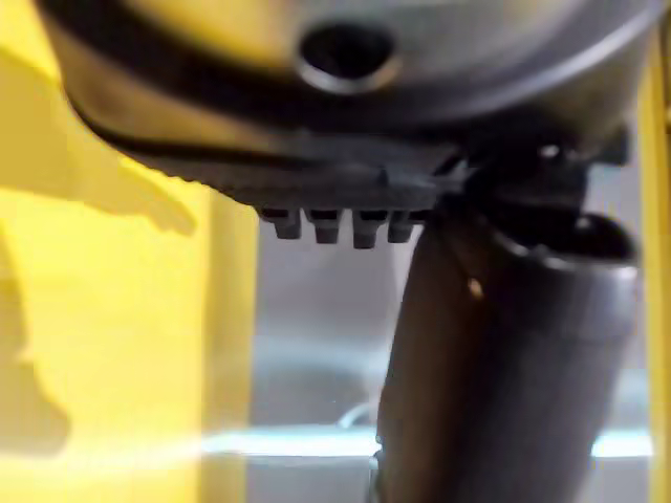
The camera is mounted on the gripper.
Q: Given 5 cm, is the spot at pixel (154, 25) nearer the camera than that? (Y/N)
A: Y.
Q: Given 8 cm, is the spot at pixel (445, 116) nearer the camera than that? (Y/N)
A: Y.
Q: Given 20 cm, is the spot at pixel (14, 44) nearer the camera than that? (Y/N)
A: Y.
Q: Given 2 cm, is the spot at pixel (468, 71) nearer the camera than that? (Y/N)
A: N.
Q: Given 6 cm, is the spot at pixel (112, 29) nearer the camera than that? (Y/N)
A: Y.
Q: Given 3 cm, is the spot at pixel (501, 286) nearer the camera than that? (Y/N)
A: N.
